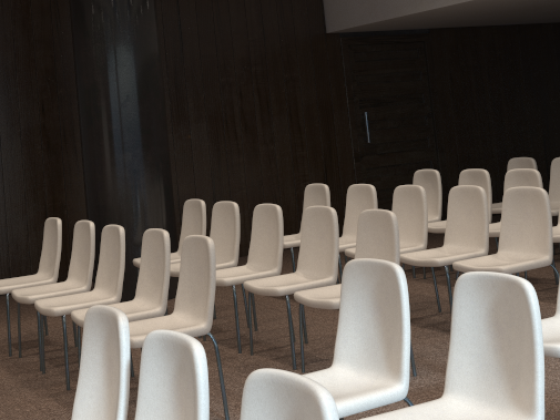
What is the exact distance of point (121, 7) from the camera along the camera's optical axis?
8.37 metres

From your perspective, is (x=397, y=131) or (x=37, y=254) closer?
(x=37, y=254)

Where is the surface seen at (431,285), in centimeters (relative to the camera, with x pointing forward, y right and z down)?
(846, 124, 60)

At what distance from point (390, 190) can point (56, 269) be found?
19.5 feet

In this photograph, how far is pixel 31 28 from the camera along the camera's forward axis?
9.71m

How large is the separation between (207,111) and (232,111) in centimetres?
31

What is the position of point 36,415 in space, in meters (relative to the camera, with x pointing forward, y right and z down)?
(5.47, -1.33, 1.11)

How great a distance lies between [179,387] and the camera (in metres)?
2.88

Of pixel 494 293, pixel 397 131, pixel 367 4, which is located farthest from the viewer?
pixel 397 131

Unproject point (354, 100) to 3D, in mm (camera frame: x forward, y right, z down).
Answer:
(11892, 903, -1328)

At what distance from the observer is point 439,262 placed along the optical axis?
666cm

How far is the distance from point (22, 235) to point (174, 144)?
6.34 ft

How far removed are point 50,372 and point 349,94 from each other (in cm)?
637

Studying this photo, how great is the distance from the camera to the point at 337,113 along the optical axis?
38.5 feet

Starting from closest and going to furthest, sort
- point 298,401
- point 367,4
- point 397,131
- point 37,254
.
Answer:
point 298,401
point 37,254
point 367,4
point 397,131

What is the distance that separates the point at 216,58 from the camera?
1086 centimetres

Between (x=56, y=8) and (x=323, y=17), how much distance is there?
3.38 metres

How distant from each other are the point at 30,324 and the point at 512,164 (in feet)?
16.0

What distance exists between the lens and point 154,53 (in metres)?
8.62

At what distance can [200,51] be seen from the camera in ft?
35.3

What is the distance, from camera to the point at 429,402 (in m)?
3.54

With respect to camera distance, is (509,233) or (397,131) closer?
(509,233)

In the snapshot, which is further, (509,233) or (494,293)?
(509,233)
